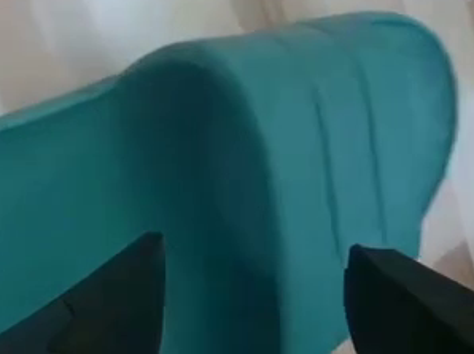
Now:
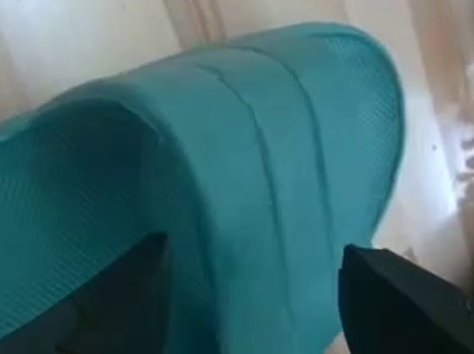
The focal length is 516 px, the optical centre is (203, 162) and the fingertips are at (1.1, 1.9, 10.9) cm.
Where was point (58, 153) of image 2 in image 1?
[134, 111]
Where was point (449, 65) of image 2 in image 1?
out of view
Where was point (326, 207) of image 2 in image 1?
[378, 189]
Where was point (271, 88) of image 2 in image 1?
[333, 70]
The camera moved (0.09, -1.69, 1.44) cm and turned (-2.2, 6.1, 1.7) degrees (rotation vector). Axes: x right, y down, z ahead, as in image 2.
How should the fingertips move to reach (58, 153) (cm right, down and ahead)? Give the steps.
Same point in image 1: (134, 111)
Lens distortion: small
Without the rotation = (134, 111) rotated by (2.2, -6.1, -1.7) degrees = (75, 93)
Parallax in y = 93 - 153 = -60 px
Pixels from centre = 93 - 162 = -69 px
Depth = (focal length · move down - pixels from centre · move ahead) / parallax = (516 · (-1.69) - (-69) · 1.44) / (-60) = (-872.04 - (-99.36)) / (-60) = -772.68 / (-60) = 12.9 cm
Right of the camera = (x - centre x) · depth / focal length = (58 - 203) · 12.9 / 516 = -3.6 cm
Down from the camera = (y - centre y) · depth / focal length = (153 - 162) · 12.9 / 516 = -0.2 cm
Offset = (right, down, depth) - fingertips = (-3.6, -0.2, 12.9) - (1.1, 1.9, 10.9) = (-4.7, -2.1, 2.0) cm
Between the fingers? no
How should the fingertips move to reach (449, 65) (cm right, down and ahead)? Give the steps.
Same point in image 1: out of view, so can't triangulate
Estimated depth ≈ 26.9 cm
Right of the camera ≈ 13.0 cm
Down from the camera ≈ -5.1 cm
Offset = (right, down, depth) - fingertips = (13.0, -5.1, 26.9) - (1.1, 1.9, 10.9) = (11.9, -7.0, 16.0) cm
Between the fingers? no
